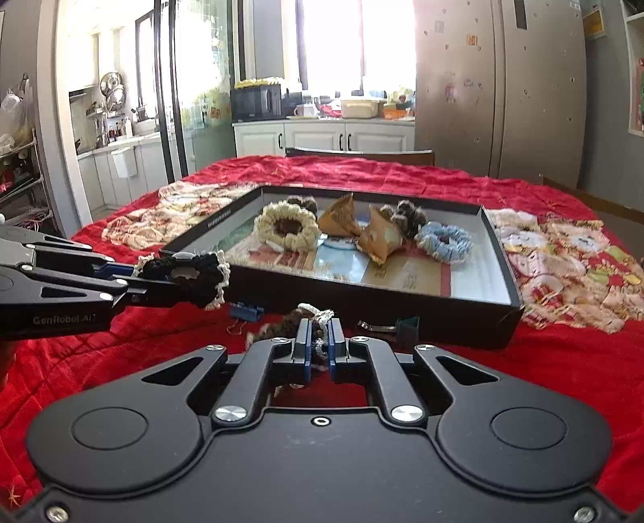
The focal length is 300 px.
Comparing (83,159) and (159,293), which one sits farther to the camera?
(83,159)

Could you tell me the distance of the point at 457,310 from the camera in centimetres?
18.7

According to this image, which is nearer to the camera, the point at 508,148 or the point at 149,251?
the point at 149,251

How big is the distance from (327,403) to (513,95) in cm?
151.7

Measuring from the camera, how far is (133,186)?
2.640 m

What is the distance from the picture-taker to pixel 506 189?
1.738ft

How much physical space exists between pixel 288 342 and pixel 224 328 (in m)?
0.158

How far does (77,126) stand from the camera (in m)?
2.711

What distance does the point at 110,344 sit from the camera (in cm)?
20.4

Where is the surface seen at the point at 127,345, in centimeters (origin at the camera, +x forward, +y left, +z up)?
(20.6, 16.2, -7.7)

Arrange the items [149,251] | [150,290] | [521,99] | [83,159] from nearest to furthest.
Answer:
[150,290] → [149,251] → [521,99] → [83,159]

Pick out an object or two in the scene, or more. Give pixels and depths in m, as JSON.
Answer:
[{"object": "blue binder clip", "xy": [246, 311], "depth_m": 0.239}]

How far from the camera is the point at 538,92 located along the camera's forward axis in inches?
38.67

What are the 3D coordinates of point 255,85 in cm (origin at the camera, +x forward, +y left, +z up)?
(192.0, 47.7, 122.9)

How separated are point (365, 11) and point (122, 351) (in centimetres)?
253.5

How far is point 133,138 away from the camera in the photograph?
2.488m

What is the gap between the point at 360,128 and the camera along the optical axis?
1785 millimetres

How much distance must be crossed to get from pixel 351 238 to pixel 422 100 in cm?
124.3
